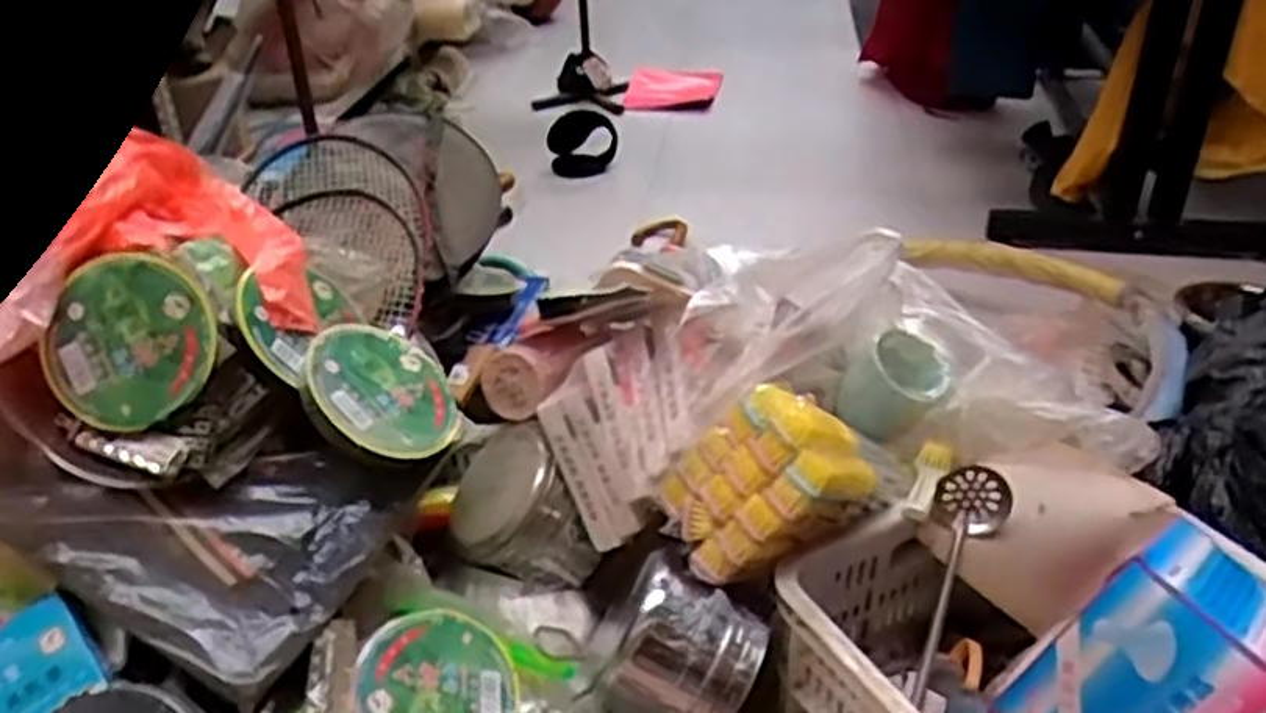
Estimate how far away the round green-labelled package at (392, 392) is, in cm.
85.0
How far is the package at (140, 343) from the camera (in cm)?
77.3
